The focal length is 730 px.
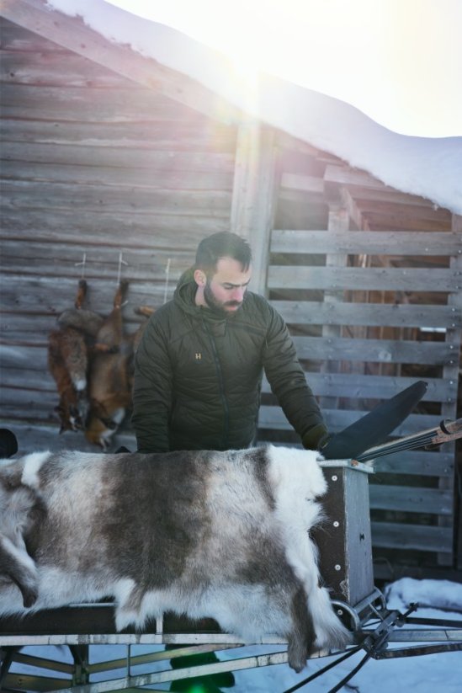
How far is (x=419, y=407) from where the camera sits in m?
8.92

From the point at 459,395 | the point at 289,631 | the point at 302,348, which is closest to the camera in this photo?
the point at 289,631

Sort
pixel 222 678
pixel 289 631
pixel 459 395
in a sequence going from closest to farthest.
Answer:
pixel 289 631
pixel 222 678
pixel 459 395

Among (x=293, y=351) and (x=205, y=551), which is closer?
(x=205, y=551)

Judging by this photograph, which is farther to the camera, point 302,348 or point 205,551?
point 302,348

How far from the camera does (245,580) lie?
2502 millimetres

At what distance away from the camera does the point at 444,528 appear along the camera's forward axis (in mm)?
6035

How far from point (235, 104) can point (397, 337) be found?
253 inches

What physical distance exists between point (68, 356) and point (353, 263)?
356cm

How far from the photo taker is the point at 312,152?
20.0ft

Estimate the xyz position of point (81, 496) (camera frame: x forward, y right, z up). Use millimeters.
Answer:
(2674, -549, -549)

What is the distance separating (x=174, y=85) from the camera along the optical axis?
6363 millimetres

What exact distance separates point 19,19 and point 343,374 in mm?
4374

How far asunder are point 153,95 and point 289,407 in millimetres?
4273

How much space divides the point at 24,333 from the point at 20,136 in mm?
1926

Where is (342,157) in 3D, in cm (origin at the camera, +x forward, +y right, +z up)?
(585, 90, 152)

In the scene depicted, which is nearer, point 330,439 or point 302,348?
point 330,439

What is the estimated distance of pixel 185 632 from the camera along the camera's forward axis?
2.51 meters

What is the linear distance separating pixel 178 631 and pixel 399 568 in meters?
4.02

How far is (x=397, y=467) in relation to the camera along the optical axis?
6020 mm

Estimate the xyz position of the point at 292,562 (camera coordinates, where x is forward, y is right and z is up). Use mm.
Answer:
(2475, 208, -734)

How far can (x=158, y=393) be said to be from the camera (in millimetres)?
3799

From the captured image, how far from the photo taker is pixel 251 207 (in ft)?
20.9
